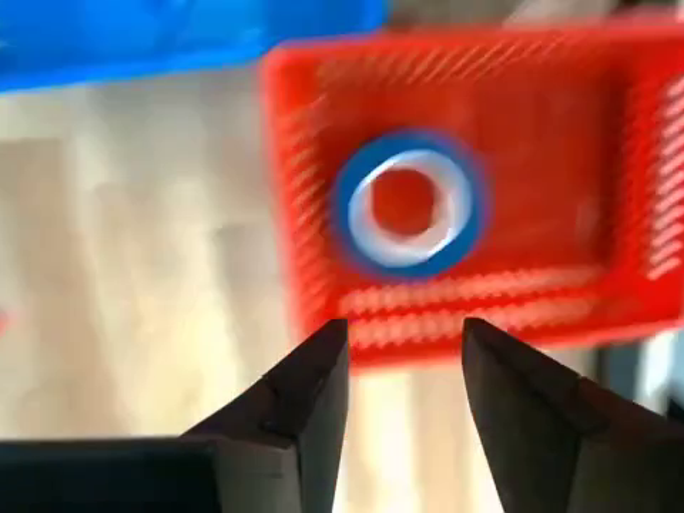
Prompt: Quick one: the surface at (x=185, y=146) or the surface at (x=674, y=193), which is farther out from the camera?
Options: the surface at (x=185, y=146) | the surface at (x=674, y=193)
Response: the surface at (x=185, y=146)

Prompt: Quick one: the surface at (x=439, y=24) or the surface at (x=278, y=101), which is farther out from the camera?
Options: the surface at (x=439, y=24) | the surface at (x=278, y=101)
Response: the surface at (x=439, y=24)

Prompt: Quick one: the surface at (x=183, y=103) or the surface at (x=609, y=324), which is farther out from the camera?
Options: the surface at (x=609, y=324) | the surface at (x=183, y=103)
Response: the surface at (x=183, y=103)

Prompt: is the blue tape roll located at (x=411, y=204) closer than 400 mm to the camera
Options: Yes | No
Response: Yes

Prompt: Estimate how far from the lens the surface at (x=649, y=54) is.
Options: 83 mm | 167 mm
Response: 167 mm

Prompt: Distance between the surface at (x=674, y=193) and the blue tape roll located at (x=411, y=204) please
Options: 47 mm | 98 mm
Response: 98 mm

